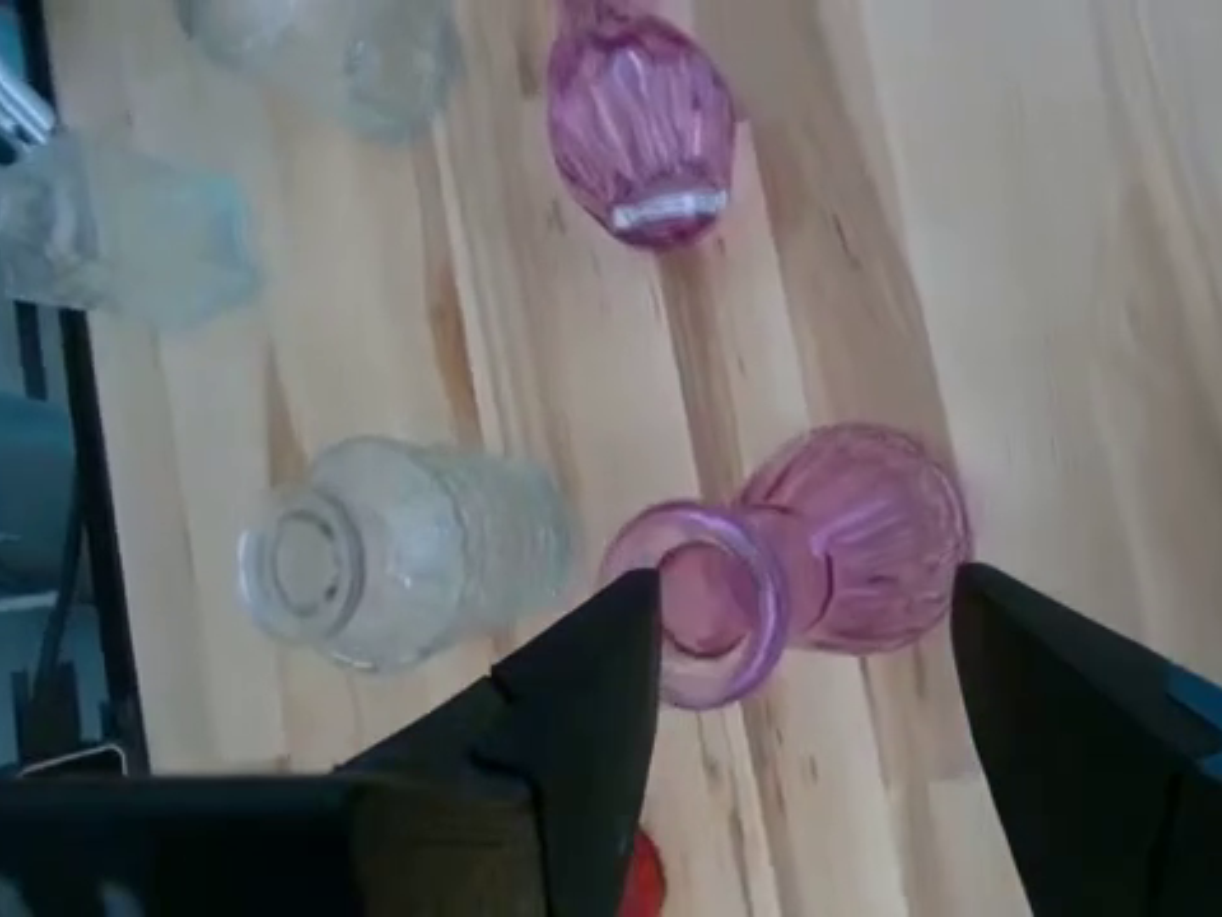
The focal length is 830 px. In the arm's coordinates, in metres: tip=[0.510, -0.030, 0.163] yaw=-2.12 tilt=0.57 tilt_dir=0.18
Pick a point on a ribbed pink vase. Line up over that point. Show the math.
Ribbed pink vase: pixel (640, 100)
Going straight down, the gripper lands at: (968, 544)
Offset right in the picture ≈ -0.083 m
Offset up in the picture ≈ 0.130 m
Picture right, in the arm's axes = (cos(yaw), sin(yaw)) = (cos(-2.12), sin(-2.12)) = (-0.522, -0.853)
Picture up, in the arm's axes = (-sin(yaw), cos(yaw)) = (0.853, -0.522)
Move = offset right × picture right + offset up × picture up = -0.083 × (-0.522, -0.853) + 0.130 × (0.853, -0.522) = (0.154, 0.003) m
New position = tip + move = (0.510, -0.030) + (0.154, 0.003) = (0.664, -0.027) m
Length of the move = √(0.154² + 0.003²) = 0.154 m
Lined up to begin with (within 0.02 m)? 0.154 ≥ 0.02, so no
